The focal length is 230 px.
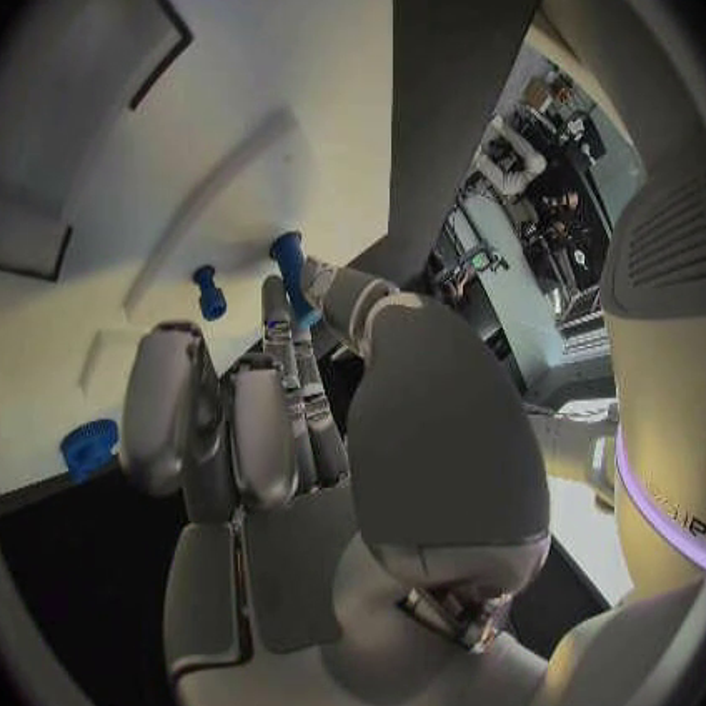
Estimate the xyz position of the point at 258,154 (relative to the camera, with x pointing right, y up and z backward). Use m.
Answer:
(-0.038, 0.064, -0.072)

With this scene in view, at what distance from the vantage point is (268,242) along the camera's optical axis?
0.388 ft

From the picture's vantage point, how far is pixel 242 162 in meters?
0.070

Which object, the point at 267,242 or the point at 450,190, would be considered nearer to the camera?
the point at 267,242

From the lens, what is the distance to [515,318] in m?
2.511

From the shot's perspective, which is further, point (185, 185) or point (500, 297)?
point (500, 297)

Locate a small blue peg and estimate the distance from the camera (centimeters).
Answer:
[288, 270], 12.0 centimeters

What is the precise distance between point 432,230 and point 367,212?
191 millimetres

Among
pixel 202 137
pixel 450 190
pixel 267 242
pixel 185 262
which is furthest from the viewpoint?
pixel 450 190

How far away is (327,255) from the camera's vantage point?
7.13 inches

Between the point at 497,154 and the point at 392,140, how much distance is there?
2478mm

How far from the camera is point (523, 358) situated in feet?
8.371

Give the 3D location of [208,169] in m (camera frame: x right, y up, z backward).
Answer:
(-0.054, 0.055, -0.062)

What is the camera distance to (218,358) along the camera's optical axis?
20.3 cm

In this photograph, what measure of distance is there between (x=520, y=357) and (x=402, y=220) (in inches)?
127.78

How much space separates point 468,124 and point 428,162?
0.045 metres

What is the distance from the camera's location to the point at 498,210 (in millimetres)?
2310

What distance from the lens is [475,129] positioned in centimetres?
14.1
